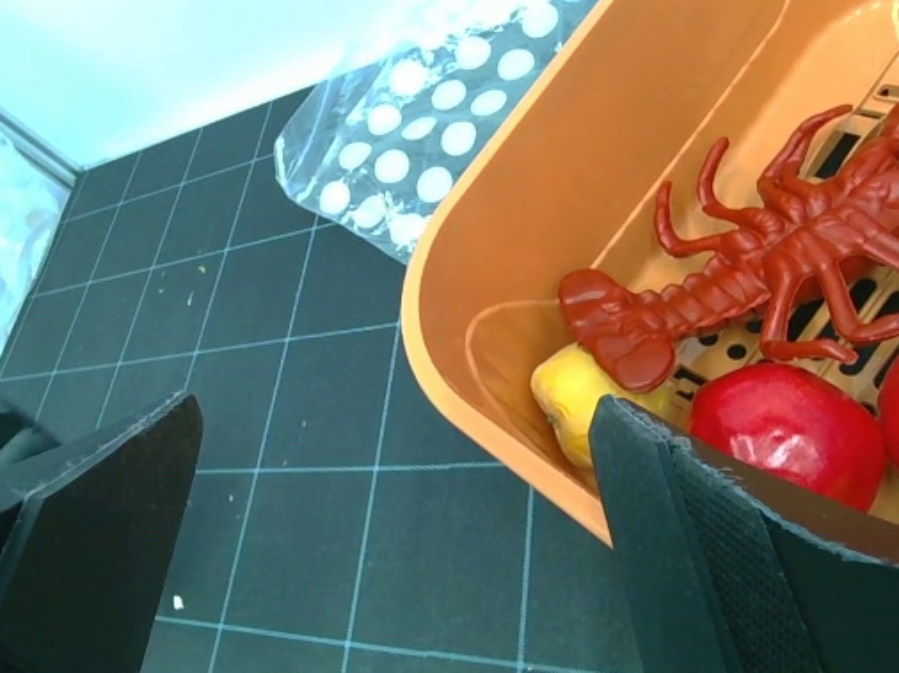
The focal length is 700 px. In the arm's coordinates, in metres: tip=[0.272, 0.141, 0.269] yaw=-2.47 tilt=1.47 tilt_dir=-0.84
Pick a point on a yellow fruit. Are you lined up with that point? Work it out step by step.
Yellow fruit: pixel (569, 380)
Spot straight below the gripper: (671, 624)
Gap right in the image ≈ -0.009 m
Gap up in the image ≈ 0.094 m
Image right, in the arm's axes = (cos(yaw), sin(yaw)) = (cos(-2.47), sin(-2.47)) = (-0.783, -0.622)
Image up, in the arm's axes = (-sin(yaw), cos(yaw)) = (0.622, -0.783)
Move = gap right × image right + gap up × image up = -0.009 × (-0.783, -0.622) + 0.094 × (0.622, -0.783) = (0.066, -0.068) m
Goal = tip + move = (0.272, 0.141) + (0.066, -0.068) = (0.338, 0.073) m
Distance to move = √(0.066² + (-0.068)²) = 0.095 m
Lined up (within 0.02 m)? 0.095 ≥ 0.02, so no
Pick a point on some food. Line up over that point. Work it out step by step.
Food: pixel (786, 423)
Spot straight below the gripper: (671, 624)
Gap right in the image ≈ 0.073 m
Gap up in the image ≈ 0.049 m
Image right, in the arm's axes = (cos(yaw), sin(yaw)) = (cos(-2.47), sin(-2.47)) = (-0.783, -0.622)
Image up, in the arm's axes = (-sin(yaw), cos(yaw)) = (0.622, -0.783)
Move = gap right × image right + gap up × image up = 0.073 × (-0.783, -0.622) + 0.049 × (0.622, -0.783) = (-0.027, -0.084) m
Goal = tip + move = (0.272, 0.141) + (-0.027, -0.084) = (0.245, 0.057) m
Distance to move = √((-0.027)² + (-0.084)²) = 0.088 m
Already lined up (within 0.02 m)? 0.088 ≥ 0.02, so no
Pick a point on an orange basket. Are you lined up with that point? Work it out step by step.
Orange basket: pixel (747, 23)
Spot straight below the gripper: (671, 624)
Gap right in the image ≈ 0.115 m
Gap up in the image ≈ 0.274 m
Image right, in the arm's axes = (cos(yaw), sin(yaw)) = (cos(-2.47), sin(-2.47)) = (-0.783, -0.622)
Image up, in the arm's axes = (-sin(yaw), cos(yaw)) = (0.622, -0.783)
Move = gap right × image right + gap up × image up = 0.115 × (-0.783, -0.622) + 0.274 × (0.622, -0.783) = (0.080, -0.286) m
Goal = tip + move = (0.272, 0.141) + (0.080, -0.286) = (0.352, -0.145) m
Distance to move = √(0.080² + (-0.286)²) = 0.297 m
Lined up (within 0.02 m)? 0.297 ≥ 0.02, so no
